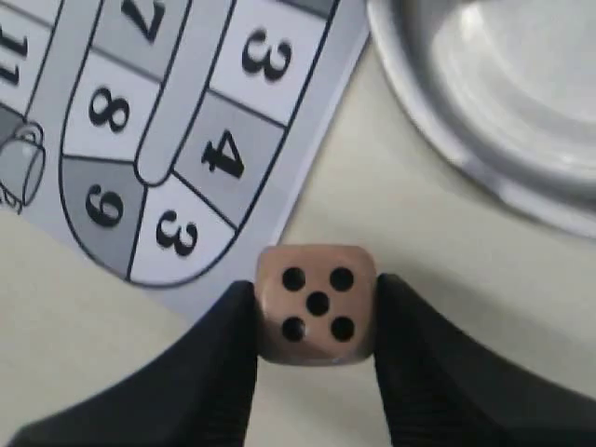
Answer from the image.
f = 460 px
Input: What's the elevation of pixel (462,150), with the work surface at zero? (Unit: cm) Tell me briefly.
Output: It's 4.2 centimetres up.
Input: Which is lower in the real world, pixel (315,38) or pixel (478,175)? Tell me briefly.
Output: Pixel (315,38) is lower.
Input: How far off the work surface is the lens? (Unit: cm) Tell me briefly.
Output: The camera is at 19.5 centimetres.
